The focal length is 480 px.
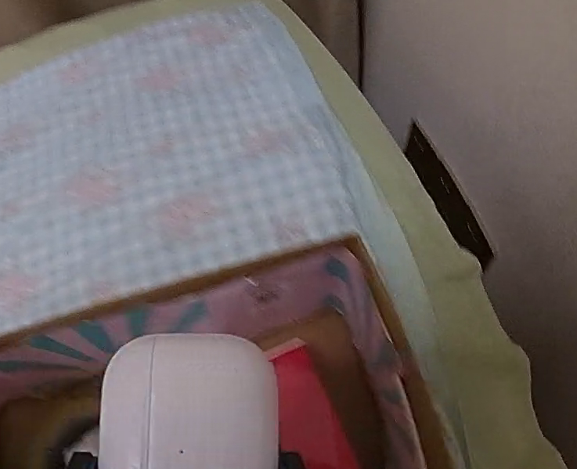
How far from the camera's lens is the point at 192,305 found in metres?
0.263

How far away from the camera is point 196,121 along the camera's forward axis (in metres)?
0.441

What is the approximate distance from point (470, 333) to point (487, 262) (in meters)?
0.257

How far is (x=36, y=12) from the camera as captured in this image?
602mm

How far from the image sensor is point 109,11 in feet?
1.950

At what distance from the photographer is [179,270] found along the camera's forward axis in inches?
14.03

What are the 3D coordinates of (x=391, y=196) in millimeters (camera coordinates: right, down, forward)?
(89, -34, 407)

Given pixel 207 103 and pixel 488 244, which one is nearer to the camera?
pixel 207 103

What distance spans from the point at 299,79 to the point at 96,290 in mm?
284

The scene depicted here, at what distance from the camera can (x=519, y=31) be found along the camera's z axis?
1.422 ft

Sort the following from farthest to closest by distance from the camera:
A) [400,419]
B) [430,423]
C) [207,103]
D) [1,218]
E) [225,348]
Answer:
[207,103] > [1,218] > [400,419] > [430,423] > [225,348]

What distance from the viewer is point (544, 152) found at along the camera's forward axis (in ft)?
1.464

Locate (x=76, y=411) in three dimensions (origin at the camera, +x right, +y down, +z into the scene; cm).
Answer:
(-13.5, 11.1, 26.9)

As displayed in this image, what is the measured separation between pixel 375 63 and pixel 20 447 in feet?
2.412

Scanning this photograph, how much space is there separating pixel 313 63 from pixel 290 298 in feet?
0.967

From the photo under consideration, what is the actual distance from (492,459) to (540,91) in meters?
0.350

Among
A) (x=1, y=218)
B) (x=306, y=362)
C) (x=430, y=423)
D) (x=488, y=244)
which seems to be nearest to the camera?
(x=430, y=423)

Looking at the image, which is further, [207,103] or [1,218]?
[207,103]

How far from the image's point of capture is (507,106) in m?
0.488

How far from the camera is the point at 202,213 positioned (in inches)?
15.12

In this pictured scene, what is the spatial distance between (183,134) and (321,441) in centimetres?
29.8

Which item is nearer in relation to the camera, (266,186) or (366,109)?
(266,186)

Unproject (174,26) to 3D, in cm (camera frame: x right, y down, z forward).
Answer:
(-12.0, -25.6, 53.0)
